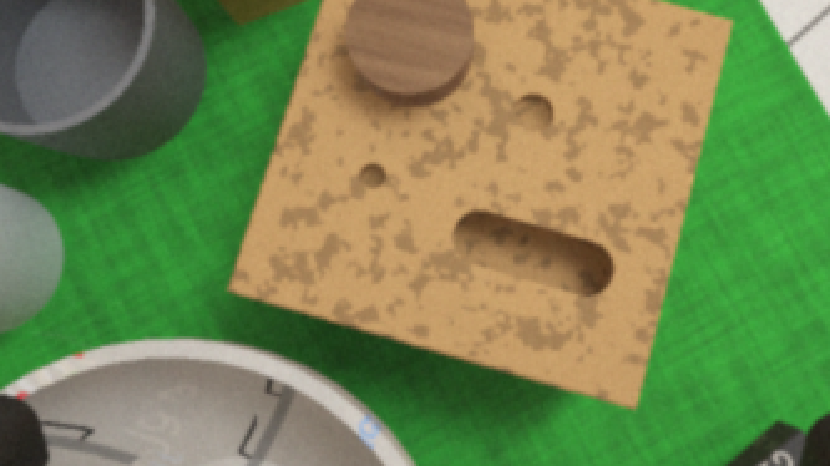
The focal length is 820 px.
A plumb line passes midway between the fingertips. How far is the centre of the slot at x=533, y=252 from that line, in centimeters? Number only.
3
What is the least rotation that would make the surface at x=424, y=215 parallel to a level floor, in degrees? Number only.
0
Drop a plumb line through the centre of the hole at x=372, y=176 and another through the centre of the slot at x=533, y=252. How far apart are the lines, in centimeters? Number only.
3
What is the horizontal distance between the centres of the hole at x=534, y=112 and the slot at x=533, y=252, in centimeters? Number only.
3
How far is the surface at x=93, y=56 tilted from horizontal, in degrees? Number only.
0
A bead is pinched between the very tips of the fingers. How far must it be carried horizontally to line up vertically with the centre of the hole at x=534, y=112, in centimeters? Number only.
6
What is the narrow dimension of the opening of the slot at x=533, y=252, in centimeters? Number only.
1
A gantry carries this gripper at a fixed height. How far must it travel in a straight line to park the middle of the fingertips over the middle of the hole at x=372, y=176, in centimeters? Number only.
4
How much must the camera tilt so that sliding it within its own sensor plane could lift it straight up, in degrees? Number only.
84
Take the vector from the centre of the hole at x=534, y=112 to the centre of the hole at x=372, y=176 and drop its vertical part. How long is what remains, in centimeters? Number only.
3
